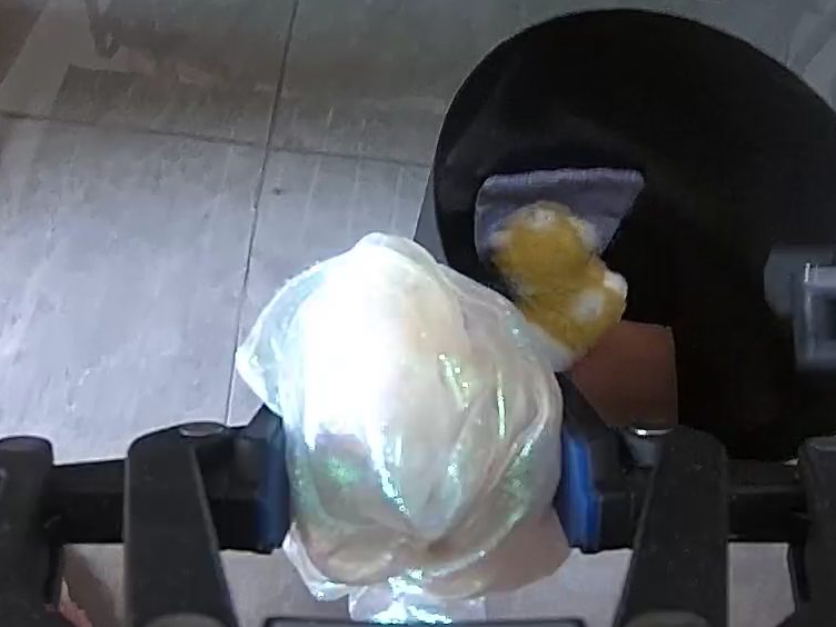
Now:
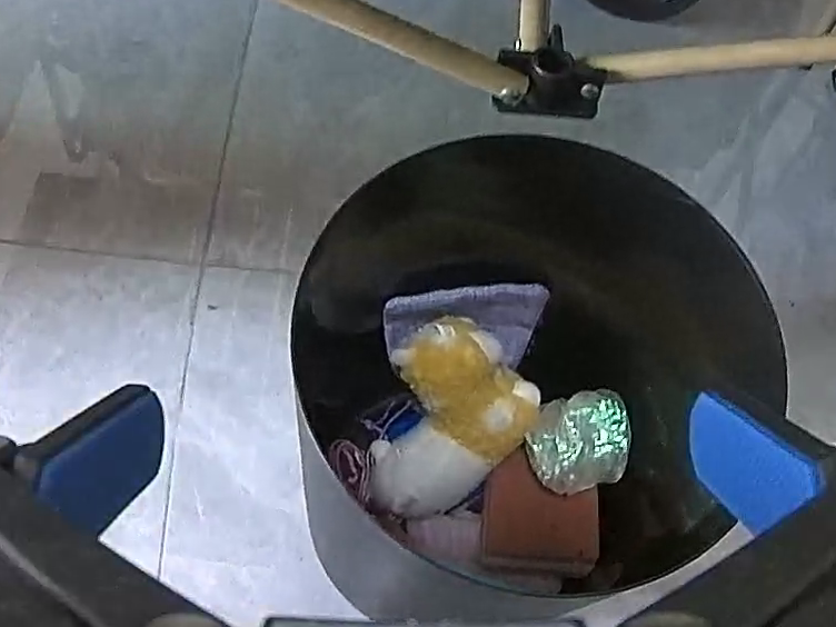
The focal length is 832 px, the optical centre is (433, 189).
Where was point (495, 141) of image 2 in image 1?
[624, 16]
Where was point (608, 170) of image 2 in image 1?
[727, 54]
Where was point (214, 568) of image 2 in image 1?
hidden
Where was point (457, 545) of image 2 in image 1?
hidden
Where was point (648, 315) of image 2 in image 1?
[747, 206]
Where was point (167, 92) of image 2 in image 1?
out of view
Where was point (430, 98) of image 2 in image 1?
out of view
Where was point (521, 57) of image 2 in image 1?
out of view
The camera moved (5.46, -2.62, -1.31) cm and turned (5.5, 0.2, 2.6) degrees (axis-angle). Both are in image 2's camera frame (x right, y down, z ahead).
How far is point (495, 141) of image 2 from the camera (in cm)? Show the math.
In image 1: (624, 16)
Lens distortion: small
Without the rotation = (624, 16) rotated by (-5.5, -0.2, -2.6) degrees = (612, 90)
Parallax in x = 612 - 495 = 117 px
Pixels from centre = 612 - 433 = 179 px
Depth = (focal length * move right - pixels from centre * move ahead) / parallax = (832 * 5.46 - 179 * (-1.31)) / 117 = (4542.72 - (-234.49)) / 117 = 4777.21 / 117 = 40.8 cm
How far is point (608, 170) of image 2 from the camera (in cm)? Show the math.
In image 1: (727, 54)
Lens distortion: too large to triangulate
Estimated depth ~ 40.8 cm
